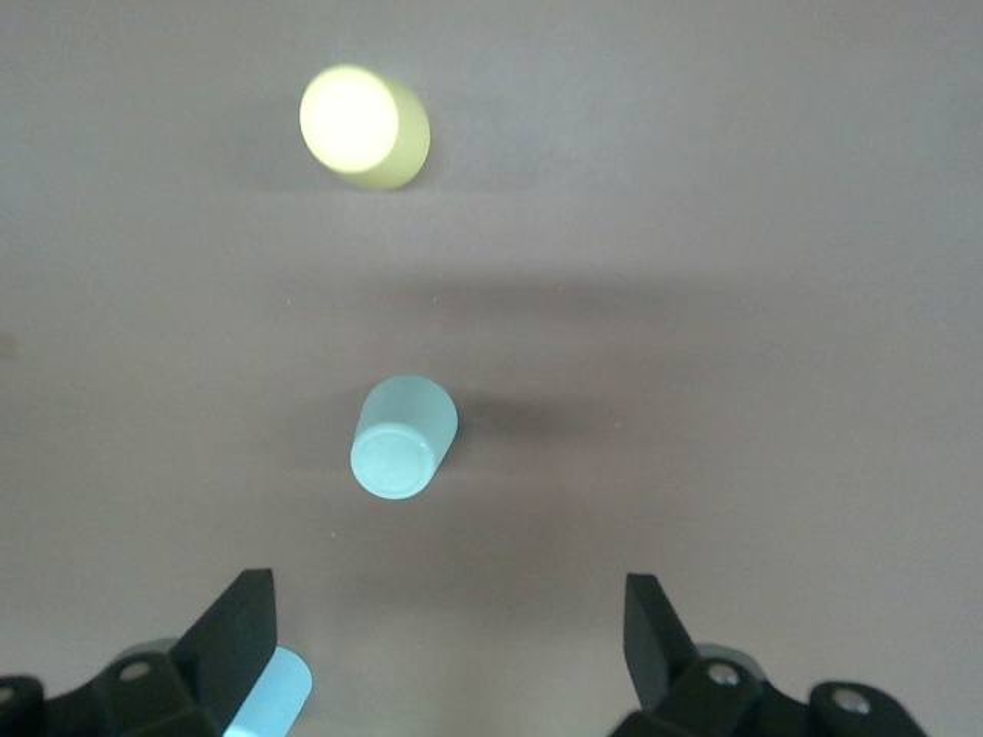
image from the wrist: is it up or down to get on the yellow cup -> Up
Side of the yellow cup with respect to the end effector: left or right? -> Left
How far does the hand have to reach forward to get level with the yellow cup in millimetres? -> 191 mm
